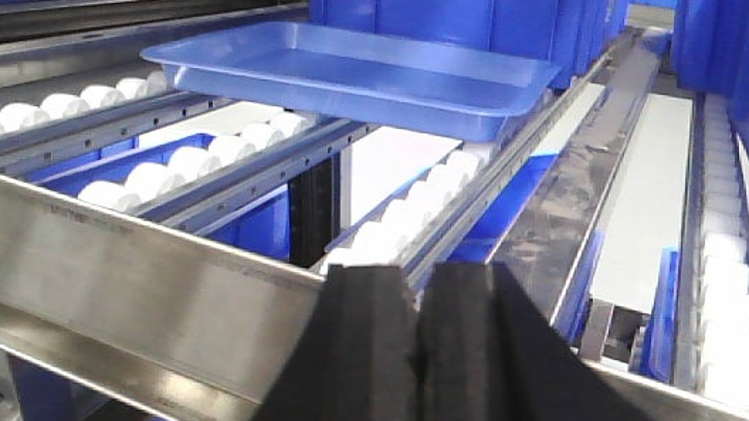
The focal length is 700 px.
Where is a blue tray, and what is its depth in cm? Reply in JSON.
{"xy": [356, 74], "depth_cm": 69.8}
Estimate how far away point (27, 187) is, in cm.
34.1
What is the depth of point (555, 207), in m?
0.408
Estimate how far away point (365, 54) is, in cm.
75.8
